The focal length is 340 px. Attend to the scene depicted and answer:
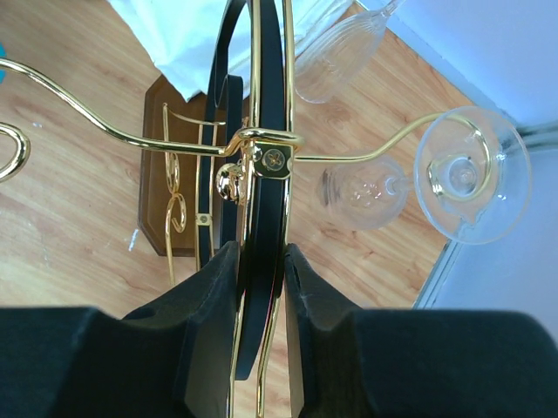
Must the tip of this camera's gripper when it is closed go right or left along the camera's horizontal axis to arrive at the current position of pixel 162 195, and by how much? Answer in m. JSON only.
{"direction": "left", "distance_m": 0.121}

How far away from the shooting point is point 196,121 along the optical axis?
0.37m

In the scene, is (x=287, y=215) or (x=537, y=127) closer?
(x=287, y=215)

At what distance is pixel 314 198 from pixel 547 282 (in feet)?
0.99

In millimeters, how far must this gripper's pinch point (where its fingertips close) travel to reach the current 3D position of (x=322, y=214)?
304

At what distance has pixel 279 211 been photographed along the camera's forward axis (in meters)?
0.13

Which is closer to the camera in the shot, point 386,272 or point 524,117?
point 386,272

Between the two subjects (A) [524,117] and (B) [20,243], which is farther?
(A) [524,117]

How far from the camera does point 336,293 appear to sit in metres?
0.09

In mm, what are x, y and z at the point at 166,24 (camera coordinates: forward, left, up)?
(371, 122, 201)

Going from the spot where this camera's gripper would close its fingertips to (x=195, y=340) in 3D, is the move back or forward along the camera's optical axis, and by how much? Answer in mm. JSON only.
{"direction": "back", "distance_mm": 82}

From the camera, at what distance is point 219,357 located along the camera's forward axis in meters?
0.10

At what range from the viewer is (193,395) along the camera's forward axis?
0.07 metres

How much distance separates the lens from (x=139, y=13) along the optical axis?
360 mm

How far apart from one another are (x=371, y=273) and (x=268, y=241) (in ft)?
1.23

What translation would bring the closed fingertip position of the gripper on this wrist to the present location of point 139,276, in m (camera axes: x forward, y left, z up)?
(0.239, 0.150, -0.061)

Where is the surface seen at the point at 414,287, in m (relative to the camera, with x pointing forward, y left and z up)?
(0.487, -0.199, -0.117)

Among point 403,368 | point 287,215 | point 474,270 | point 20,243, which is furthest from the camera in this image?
point 474,270

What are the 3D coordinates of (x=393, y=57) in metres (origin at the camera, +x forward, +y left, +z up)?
(0.467, -0.162, 0.208)

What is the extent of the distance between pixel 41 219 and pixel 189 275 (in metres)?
0.17

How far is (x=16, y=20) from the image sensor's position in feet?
1.14

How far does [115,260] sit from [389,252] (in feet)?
1.16

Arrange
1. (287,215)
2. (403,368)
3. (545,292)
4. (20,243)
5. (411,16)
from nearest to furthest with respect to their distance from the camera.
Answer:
(403,368) → (287,215) → (20,243) → (545,292) → (411,16)

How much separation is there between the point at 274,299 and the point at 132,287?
0.30m

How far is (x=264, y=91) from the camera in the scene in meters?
0.12

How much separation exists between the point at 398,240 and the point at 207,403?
43.9 centimetres

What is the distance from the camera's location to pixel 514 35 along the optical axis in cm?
42.0
